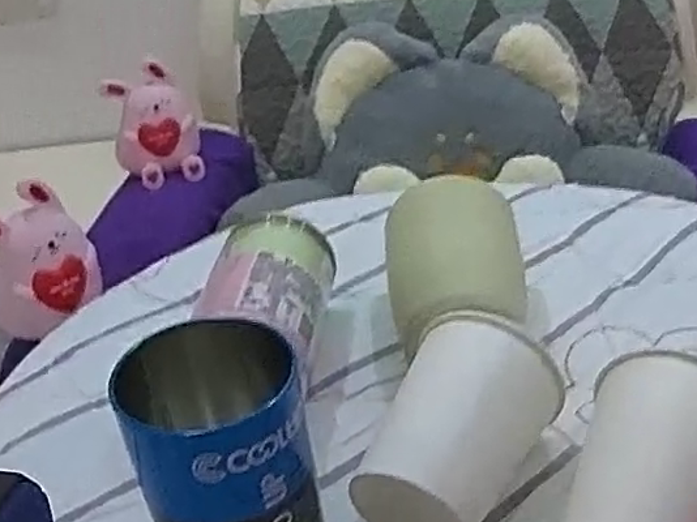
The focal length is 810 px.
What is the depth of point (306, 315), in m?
0.40
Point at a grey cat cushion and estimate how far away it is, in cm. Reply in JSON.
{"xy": [460, 118], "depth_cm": 102.2}
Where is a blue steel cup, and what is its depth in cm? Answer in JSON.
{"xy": [229, 478], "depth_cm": 24.6}
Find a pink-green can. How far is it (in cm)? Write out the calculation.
Position in the image: (263, 281)
Opposite edges: (215, 264), (326, 301)
Apparent span = √((326 - 215)² + (301 - 264)²) = 117 px
Physical span ≈ 6.1 cm
Distance = focal length · physical span / apparent span = 810 · 6.1 / 117 = 42.2 cm
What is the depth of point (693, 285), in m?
0.46
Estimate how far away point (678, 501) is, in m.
0.26
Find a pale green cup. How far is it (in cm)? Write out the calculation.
Position in the image: (453, 253)
Opposite edges: (387, 274), (520, 245)
Apparent span = √((520 - 387)² + (274 - 245)²) = 136 px
Physical span ≈ 7.2 cm
Distance = focal length · physical span / apparent span = 810 · 7.2 / 136 = 42.9 cm
